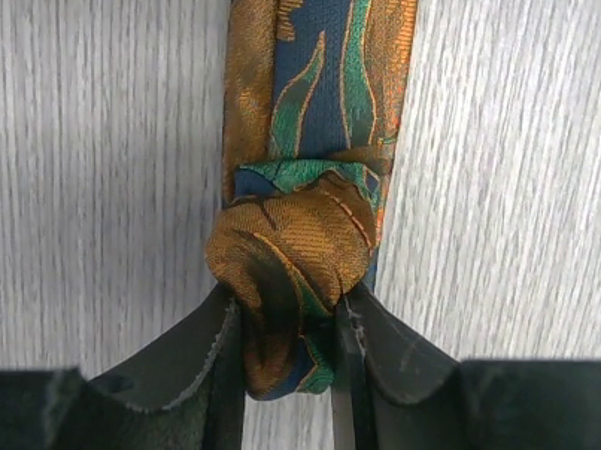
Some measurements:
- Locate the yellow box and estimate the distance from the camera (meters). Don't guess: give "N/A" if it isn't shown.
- N/A
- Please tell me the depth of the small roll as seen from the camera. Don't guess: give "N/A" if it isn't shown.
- It's 0.119 m away.
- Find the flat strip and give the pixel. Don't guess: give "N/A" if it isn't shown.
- (327, 20)
